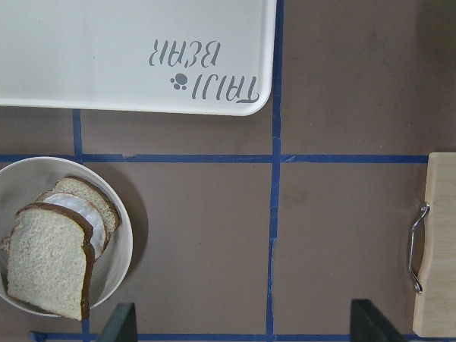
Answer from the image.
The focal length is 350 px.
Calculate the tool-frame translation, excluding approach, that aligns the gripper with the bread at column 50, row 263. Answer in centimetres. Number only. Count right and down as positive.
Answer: [-20.5, 6.5]
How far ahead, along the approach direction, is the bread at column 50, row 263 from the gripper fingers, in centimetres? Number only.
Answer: 24.5
